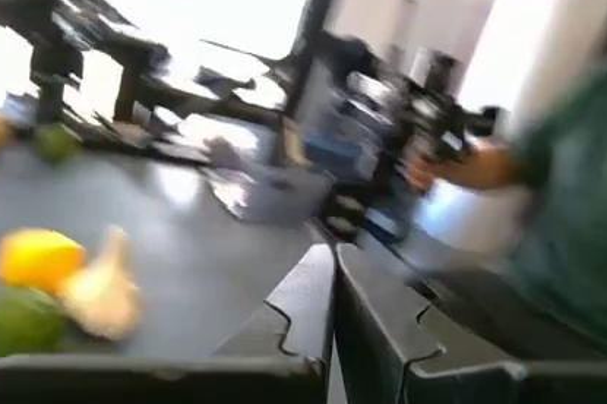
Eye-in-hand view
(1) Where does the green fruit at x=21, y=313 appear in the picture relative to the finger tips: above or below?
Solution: below
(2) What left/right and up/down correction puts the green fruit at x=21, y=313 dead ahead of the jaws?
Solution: left 18.1 cm, down 12.4 cm
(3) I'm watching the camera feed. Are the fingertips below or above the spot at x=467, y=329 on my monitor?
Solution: above
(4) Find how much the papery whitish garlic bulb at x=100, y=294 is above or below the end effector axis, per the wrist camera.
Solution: down 13.8 cm
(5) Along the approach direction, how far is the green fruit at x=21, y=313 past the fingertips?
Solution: roughly 15.3 cm
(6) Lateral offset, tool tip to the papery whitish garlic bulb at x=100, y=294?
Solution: left 14.9 cm
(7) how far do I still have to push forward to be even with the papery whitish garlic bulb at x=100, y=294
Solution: roughly 19.6 cm
